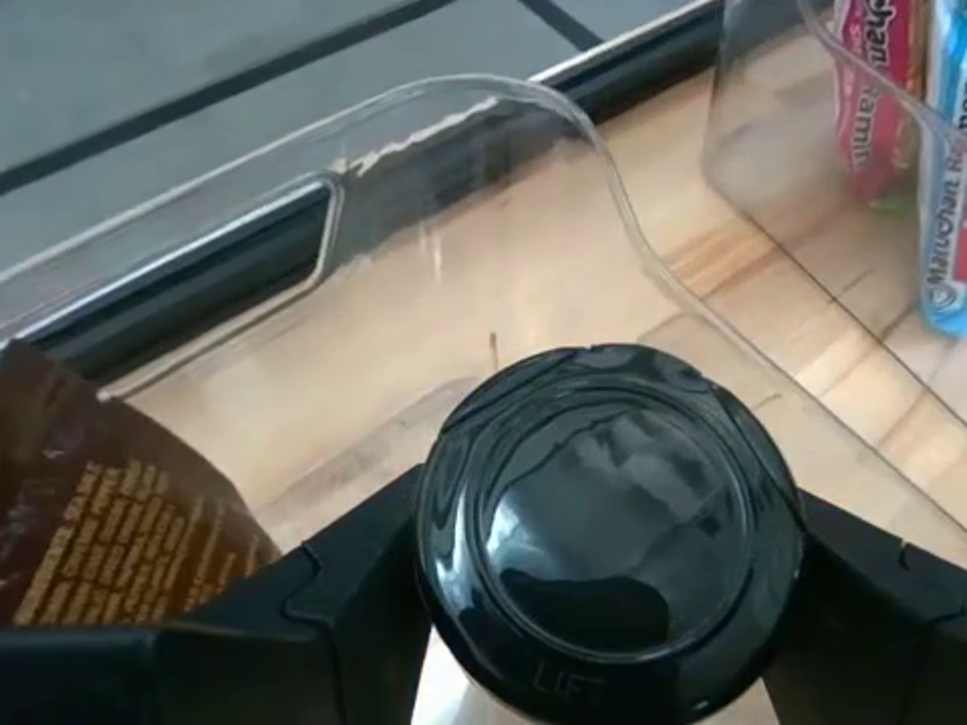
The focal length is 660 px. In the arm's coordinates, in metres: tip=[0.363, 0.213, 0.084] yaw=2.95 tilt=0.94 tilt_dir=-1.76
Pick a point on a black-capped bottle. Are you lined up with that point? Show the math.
Black-capped bottle: at (609, 512)
Going straight down, the gripper lands at: (588, 482)
Gap right in the picture ≈ -0.001 m
Gap up in the picture ≈ -0.017 m
Picture right, in the arm's axes = (cos(yaw), sin(yaw)) = (cos(2.95), sin(2.95)) = (-0.982, 0.190)
Picture up, in the arm's axes = (-sin(yaw), cos(yaw)) = (-0.190, -0.982)
Move = gap right × picture right + gap up × picture up = -0.001 × (-0.982, 0.190) + (-0.017) × (-0.190, -0.982) = (0.004, 0.017) m
Target = tip + move = (0.363, 0.213) + (0.004, 0.017) = (0.367, 0.230) m
Distance to move = √(0.004² + 0.017²) = 0.017 m
Lined up (within 0.02 m)? 0.017 < 0.02, so yes
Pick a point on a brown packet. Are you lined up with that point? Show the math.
Brown packet: at (51, 512)
Going straight down, the gripper lands at: (588, 482)
Gap right in the picture ≈ -0.073 m
Gap up in the picture ≈ -0.014 m
Picture right, in the arm's axes = (cos(yaw), sin(yaw)) = (cos(2.95), sin(2.95)) = (-0.982, 0.190)
Picture up, in the arm's axes = (-sin(yaw), cos(yaw)) = (-0.190, -0.982)
Move = gap right × picture right + gap up × picture up = -0.073 × (-0.982, 0.190) + (-0.014) × (-0.190, -0.982) = (0.074, 0.000) m
Target = tip + move = (0.363, 0.213) + (0.074, 0.000) = (0.437, 0.213) m
Distance to move = √(0.074² + 0.000²) = 0.074 m
Lined up (within 0.02 m)? 0.074 ≥ 0.02, so no
